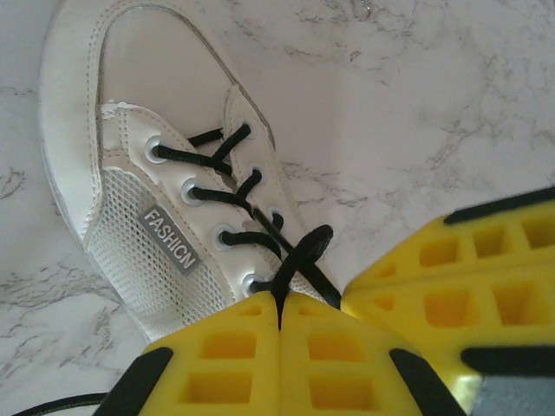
(1) How much does the grey label measure along its longest side?
Solution: 2.6 centimeters
(2) the depth at the grey label?
Solution: 11.9 centimeters
(3) What's the camera depth reading for the shoe located at (160,159)?
Solution: 12.0 centimeters
